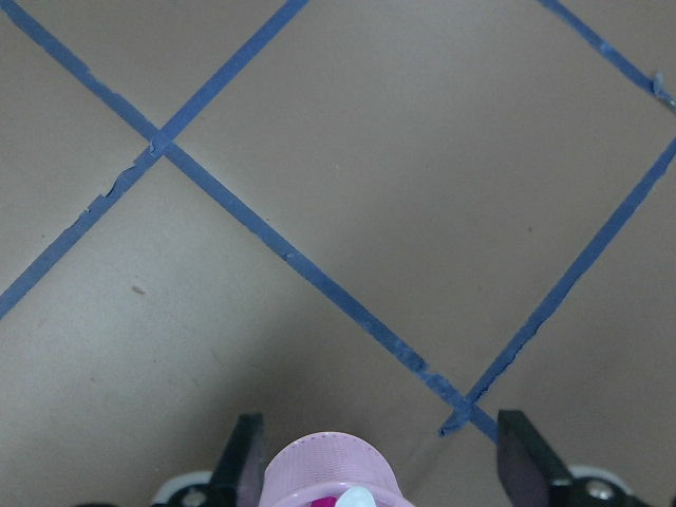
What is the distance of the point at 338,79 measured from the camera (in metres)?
0.31

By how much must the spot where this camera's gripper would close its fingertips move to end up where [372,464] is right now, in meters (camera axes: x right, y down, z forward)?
(0.004, 0.049, 0.089)

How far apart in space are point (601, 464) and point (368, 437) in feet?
0.47

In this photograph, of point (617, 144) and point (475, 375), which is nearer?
point (475, 375)

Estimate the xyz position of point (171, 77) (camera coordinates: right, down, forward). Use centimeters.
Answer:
(-10.4, -11.0, 30.2)

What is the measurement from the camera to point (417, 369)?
29.3 centimetres

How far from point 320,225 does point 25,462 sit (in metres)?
0.21

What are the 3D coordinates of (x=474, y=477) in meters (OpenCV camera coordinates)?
(0.079, 0.131, 0.288)

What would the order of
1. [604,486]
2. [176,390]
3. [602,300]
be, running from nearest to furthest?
1. [604,486]
2. [176,390]
3. [602,300]

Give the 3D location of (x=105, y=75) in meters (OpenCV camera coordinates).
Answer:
(-0.144, -0.110, 0.299)

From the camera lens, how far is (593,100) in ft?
1.05

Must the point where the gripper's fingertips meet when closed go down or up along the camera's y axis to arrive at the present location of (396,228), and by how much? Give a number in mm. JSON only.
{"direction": "up", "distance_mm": 74}

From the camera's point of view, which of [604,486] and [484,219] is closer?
[604,486]

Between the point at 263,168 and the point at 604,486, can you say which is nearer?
the point at 604,486

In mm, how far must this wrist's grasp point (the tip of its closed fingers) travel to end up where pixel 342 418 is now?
132

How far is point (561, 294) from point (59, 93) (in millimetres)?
331

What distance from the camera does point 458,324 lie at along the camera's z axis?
0.30 m

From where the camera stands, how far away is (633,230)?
1.025 ft

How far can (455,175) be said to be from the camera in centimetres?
30.8

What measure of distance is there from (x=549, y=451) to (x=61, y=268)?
0.890ft

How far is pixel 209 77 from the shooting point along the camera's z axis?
304mm

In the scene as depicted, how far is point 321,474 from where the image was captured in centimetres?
20.6

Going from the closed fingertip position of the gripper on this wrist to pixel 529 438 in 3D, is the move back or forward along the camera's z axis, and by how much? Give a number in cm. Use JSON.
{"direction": "back", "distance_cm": 3.0}

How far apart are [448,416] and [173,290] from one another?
0.18m

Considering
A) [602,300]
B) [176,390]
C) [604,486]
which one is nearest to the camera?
[604,486]

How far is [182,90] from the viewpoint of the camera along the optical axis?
0.989ft

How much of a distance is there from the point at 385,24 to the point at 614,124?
163mm
